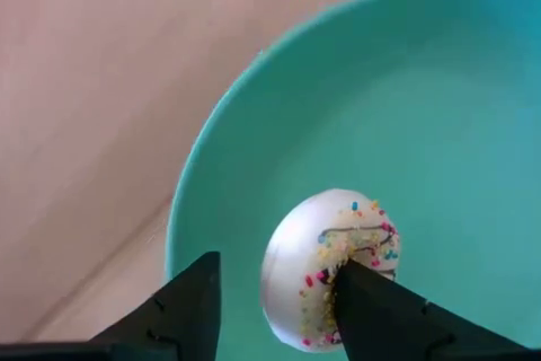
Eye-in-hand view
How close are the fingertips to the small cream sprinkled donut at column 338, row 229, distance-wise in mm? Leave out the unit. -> 22
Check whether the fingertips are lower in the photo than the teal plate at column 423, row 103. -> yes
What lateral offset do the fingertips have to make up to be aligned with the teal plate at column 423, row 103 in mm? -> 56 to the right
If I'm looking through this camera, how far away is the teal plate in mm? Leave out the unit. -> 137
